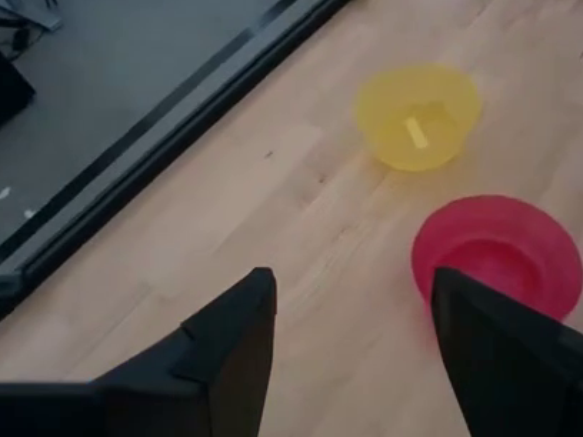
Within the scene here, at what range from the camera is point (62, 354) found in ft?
1.402

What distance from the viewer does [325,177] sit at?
0.470m

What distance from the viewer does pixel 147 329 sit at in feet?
1.382

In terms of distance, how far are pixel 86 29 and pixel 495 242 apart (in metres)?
2.556

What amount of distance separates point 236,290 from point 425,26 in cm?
57.4

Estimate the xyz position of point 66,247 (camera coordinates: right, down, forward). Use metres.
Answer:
(-0.229, 0.030, 0.484)

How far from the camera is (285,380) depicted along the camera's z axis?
36.7cm

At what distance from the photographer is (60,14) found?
8.306 feet

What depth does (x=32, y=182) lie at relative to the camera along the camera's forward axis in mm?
1833

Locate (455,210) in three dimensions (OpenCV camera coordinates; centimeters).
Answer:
(13.3, -0.6, 36.8)

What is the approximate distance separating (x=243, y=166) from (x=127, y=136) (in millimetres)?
1502

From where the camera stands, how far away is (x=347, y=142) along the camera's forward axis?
0.492 m

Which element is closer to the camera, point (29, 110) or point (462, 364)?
point (462, 364)

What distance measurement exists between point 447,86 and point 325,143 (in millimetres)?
139

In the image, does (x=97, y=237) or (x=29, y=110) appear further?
(x=29, y=110)

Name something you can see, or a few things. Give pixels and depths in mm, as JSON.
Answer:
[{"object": "yellow bowl", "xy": [419, 117], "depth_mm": 484}, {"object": "red-pink bowl", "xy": [497, 252], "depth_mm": 380}]

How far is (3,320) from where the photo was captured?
463mm
